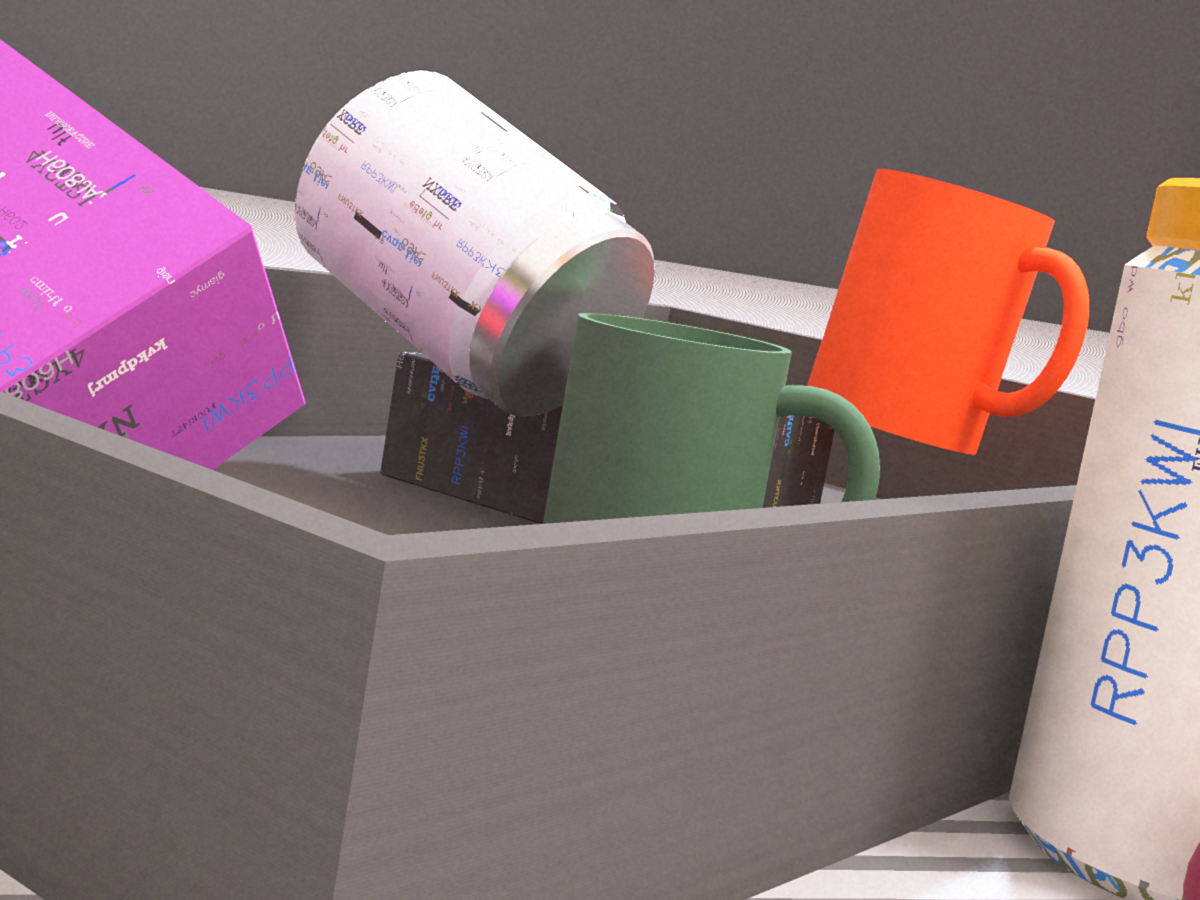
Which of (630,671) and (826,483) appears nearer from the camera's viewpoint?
(630,671)

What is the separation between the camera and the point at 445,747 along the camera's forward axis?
238 millimetres

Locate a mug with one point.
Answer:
(682,422)

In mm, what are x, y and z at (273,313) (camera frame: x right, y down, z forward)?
(-80, -34, 407)

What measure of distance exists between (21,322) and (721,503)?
23.8cm

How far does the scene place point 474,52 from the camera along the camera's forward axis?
154.55 inches

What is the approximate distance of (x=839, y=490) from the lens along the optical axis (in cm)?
83.8

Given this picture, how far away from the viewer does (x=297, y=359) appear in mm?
714

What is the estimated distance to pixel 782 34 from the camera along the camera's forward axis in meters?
4.186

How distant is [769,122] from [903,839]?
3983 millimetres

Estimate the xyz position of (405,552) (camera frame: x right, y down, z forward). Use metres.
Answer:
(-0.027, 0.014, 0.226)

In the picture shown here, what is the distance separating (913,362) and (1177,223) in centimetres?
33.2

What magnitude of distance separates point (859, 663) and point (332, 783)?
0.139 metres

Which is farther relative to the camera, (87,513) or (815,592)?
(815,592)

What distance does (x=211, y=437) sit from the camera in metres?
0.414

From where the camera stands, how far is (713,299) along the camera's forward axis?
8.724 feet

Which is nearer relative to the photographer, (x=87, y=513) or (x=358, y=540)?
(x=358, y=540)

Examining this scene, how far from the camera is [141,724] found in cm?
25.3
